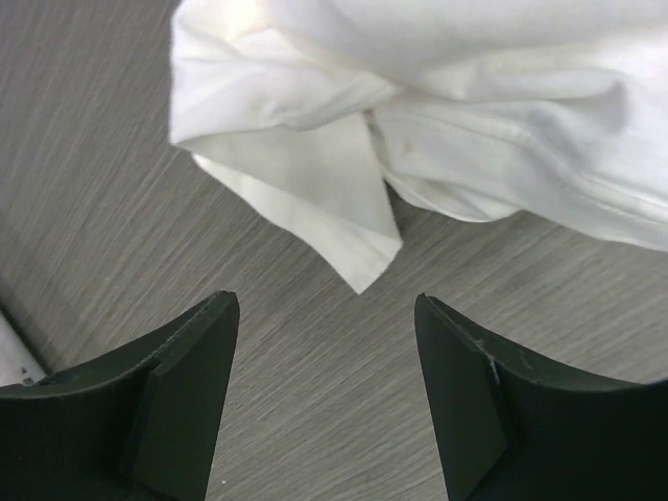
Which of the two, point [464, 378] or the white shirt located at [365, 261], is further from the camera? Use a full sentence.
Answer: Comparing the white shirt located at [365, 261] and point [464, 378], the more distant object is the white shirt located at [365, 261].
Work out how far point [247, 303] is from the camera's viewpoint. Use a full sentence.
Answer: Along the camera's viewing axis, point [247, 303] is 0.240 meters out.
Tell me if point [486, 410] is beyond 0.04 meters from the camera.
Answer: Yes
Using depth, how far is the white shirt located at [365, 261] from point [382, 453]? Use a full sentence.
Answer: The vector from the white shirt located at [365, 261] to point [382, 453] has a length of 0.112 meters.
